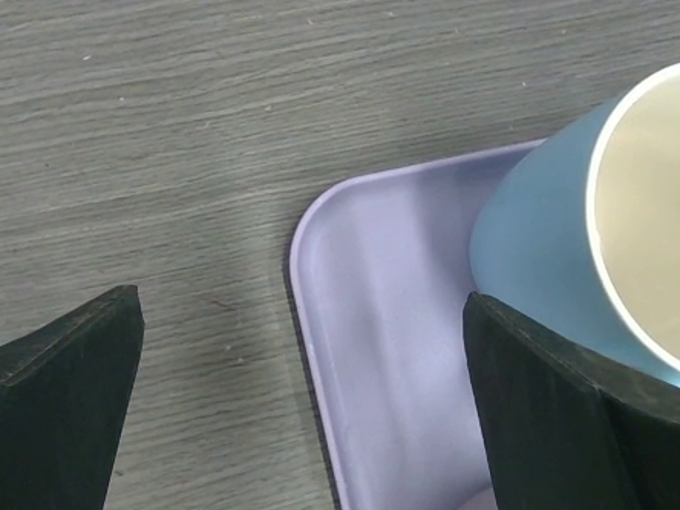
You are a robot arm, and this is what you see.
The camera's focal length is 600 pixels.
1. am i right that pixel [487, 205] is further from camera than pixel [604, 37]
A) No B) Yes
A)
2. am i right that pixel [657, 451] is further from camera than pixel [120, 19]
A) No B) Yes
A)
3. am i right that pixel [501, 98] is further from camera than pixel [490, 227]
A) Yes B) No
A)
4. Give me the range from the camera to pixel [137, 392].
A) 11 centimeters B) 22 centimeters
B)
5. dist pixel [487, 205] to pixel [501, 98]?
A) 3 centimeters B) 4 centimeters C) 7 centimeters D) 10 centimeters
C)
